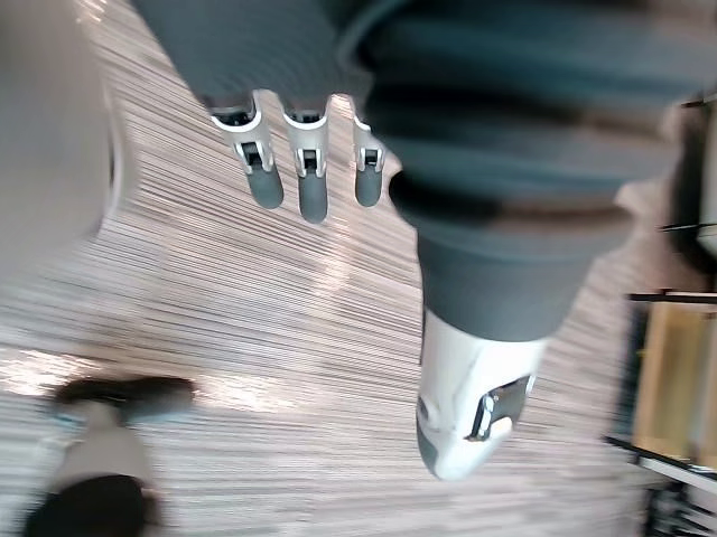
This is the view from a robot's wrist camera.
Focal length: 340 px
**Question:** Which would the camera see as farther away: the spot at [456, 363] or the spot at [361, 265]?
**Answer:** the spot at [361, 265]

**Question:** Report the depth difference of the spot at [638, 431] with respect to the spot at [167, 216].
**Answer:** 0.685 m

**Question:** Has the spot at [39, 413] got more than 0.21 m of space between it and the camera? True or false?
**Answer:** true

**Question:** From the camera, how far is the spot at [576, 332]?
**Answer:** 1.136 m

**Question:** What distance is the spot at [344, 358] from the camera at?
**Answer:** 0.682 m

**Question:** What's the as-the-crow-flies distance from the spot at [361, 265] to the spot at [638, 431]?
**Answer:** 1.243 m

